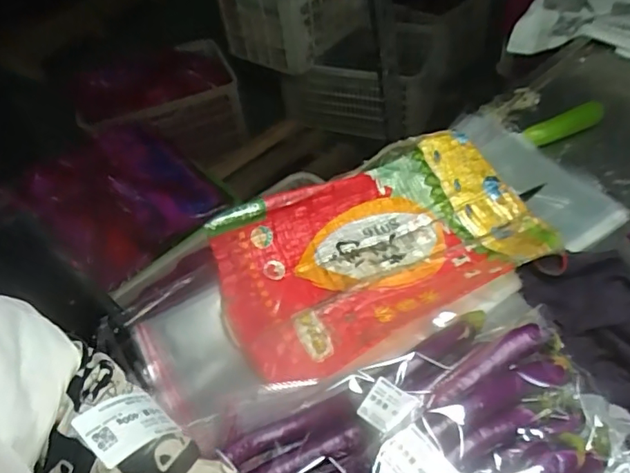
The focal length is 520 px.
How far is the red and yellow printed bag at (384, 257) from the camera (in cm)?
61.4
